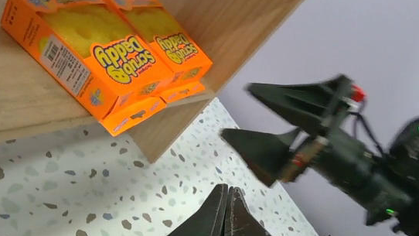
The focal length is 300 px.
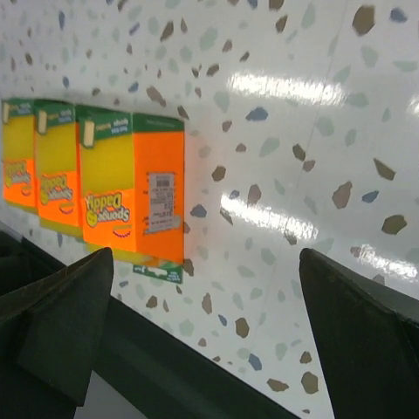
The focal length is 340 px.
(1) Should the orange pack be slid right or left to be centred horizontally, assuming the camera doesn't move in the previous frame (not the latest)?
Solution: right
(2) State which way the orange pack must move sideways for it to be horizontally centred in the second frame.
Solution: right
